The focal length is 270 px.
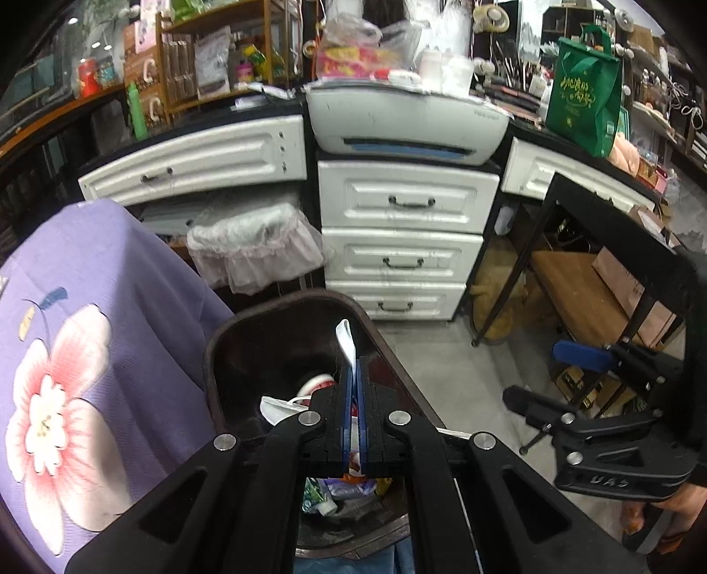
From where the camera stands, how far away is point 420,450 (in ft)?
0.206

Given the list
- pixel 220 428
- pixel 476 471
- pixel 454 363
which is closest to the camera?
pixel 476 471

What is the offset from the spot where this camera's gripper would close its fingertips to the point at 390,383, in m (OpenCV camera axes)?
(0.041, 0.065, 0.169)

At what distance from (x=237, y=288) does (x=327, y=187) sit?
1.257ft

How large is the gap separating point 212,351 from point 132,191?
24.27 inches

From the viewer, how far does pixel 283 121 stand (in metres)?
0.449

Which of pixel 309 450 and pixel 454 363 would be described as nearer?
pixel 309 450

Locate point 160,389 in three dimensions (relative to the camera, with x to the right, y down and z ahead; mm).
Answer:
(-141, 67, 151)

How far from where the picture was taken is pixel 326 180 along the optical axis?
56.0cm

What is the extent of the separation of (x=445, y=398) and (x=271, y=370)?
58.7 cm

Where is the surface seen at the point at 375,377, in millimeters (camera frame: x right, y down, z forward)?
(27, 102, 334)

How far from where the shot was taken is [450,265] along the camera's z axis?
731 millimetres

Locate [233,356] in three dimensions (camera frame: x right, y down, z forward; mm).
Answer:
(-161, 79, 330)

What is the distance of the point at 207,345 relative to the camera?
0.292 m

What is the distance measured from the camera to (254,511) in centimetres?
4.2

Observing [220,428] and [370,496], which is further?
[370,496]

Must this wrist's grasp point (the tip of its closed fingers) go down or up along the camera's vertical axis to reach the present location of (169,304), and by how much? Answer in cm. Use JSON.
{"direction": "up", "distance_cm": 2.6}

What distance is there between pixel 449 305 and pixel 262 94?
82.8 cm

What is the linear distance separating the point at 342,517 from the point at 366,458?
0.470 metres

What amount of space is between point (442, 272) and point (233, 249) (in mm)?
574

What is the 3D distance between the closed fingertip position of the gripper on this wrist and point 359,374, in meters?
0.023

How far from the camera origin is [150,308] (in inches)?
7.21

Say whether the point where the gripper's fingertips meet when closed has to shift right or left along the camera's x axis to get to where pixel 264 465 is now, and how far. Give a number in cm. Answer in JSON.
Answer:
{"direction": "left", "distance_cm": 2.2}

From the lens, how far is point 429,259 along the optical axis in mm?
719

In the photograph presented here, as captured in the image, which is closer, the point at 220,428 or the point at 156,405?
the point at 156,405

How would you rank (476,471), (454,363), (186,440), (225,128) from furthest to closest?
(454,363) → (225,128) → (186,440) → (476,471)

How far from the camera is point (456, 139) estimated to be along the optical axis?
45.1 centimetres
